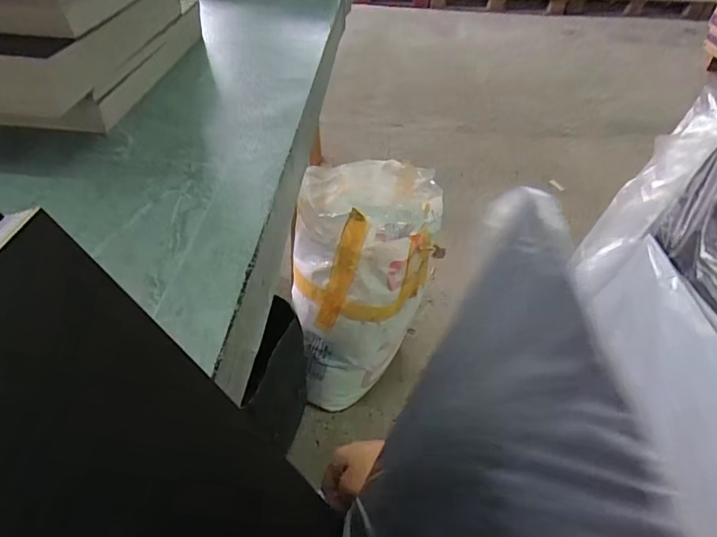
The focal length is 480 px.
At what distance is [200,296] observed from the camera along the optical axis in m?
0.41

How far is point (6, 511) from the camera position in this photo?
1.049ft

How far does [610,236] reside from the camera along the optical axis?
0.22 metres

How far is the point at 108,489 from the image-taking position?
13.59 inches

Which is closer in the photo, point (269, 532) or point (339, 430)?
point (269, 532)

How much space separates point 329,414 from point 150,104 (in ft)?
2.88

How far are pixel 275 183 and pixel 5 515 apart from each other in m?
0.36

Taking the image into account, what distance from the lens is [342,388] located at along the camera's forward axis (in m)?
1.23

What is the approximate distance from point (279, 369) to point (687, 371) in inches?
37.59

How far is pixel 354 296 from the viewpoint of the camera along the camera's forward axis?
3.459ft

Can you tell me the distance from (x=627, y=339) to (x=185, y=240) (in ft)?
1.27

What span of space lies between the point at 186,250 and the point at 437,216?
0.76 m

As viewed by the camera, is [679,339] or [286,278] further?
[286,278]

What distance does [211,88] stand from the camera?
27.86 inches

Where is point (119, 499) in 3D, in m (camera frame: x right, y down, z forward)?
(-0.173, 0.167, 0.346)

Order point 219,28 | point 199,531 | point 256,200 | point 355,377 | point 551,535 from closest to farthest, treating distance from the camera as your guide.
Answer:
point 551,535 → point 199,531 → point 256,200 → point 219,28 → point 355,377

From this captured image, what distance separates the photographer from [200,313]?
39.4cm

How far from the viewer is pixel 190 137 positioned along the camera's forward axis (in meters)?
0.61

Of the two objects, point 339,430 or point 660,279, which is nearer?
point 660,279

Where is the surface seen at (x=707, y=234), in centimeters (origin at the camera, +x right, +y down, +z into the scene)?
(13.0, -1.3, 17.8)

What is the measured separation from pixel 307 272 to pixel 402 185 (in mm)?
348

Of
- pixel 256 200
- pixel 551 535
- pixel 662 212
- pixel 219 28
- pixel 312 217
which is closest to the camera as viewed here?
pixel 662 212

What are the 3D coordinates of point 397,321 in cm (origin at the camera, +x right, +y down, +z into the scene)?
(9.4, 12.8, 114.6)
